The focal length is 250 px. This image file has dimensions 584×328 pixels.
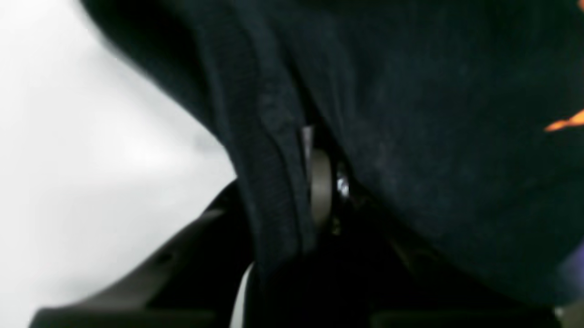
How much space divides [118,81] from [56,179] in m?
0.08

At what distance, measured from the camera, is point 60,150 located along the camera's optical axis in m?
0.14

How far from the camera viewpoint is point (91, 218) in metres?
0.16

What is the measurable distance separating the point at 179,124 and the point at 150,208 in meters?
0.06

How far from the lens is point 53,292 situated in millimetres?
177

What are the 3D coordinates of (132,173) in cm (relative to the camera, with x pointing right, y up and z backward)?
(-9.9, -0.4, -14.9)

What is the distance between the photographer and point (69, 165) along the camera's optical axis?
0.481 feet

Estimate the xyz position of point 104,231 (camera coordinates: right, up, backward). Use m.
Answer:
(-0.126, -0.043, -0.161)

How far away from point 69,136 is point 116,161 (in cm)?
2.8

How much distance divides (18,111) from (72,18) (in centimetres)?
6.3

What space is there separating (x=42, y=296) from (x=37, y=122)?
13.4 centimetres

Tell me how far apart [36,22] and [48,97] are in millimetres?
37

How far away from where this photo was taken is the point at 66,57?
12.8cm

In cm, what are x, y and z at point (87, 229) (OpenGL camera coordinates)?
(-13.7, -4.1, -16.0)

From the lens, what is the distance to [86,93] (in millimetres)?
134

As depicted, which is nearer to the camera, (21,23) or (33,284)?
(21,23)

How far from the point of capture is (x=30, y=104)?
0.442 feet

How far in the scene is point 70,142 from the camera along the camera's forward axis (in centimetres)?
14.3

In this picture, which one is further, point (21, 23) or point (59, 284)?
point (59, 284)

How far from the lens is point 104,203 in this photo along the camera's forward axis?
0.15 m
